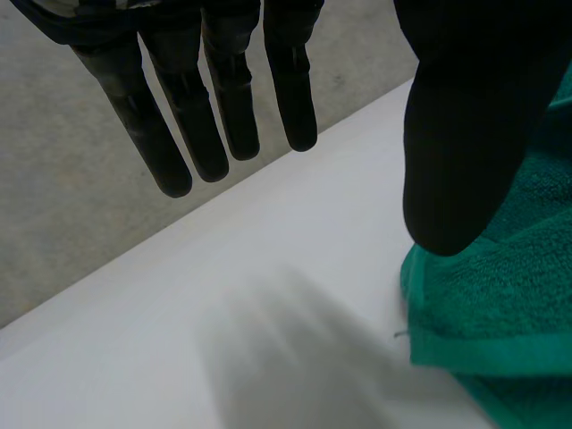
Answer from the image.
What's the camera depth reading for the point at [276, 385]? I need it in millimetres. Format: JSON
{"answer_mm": 205}

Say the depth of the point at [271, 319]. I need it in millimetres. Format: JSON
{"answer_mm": 259}

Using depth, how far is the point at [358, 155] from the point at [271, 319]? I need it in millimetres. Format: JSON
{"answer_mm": 287}

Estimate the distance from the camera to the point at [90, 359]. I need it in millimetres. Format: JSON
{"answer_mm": 329}

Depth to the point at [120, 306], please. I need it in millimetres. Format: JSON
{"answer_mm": 404}

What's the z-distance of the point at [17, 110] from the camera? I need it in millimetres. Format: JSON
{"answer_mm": 512}

